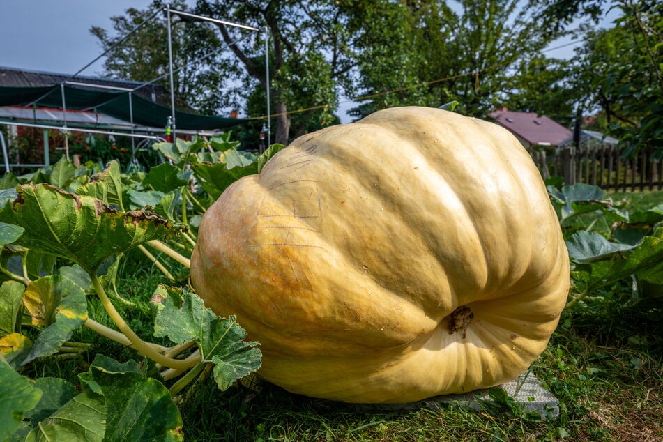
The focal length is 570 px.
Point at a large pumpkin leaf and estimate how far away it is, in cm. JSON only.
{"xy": [206, 333], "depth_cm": 158.4}
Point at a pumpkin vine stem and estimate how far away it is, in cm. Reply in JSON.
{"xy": [133, 334], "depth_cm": 177.8}
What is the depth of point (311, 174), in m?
1.74
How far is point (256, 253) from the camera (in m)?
1.64
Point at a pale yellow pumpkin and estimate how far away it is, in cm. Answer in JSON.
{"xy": [389, 260], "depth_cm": 162.2}
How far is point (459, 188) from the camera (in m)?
1.68
